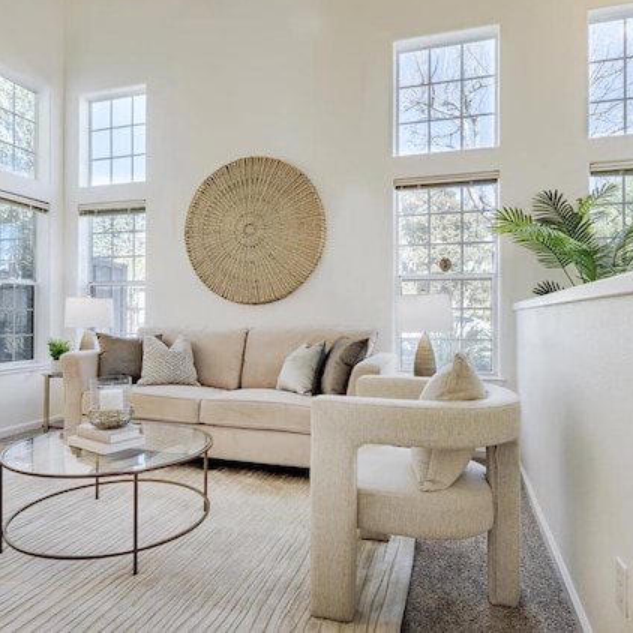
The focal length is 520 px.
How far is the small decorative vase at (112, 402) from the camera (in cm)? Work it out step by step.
Edges: (110, 375), (110, 429)
Physical size: about 24.3 cm
Size in pixels = 429 - 375 = 54 px
Distance = focal length * physical size / size in pixels = 520 * 24.3 / 54 = 234.0 cm
